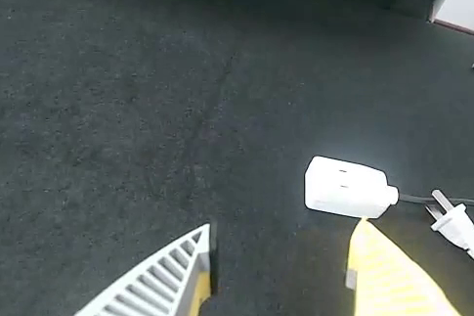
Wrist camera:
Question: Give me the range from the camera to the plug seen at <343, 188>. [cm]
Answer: 26.4

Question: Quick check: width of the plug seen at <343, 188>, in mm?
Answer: 34

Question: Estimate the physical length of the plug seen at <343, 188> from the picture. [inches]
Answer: 2.2

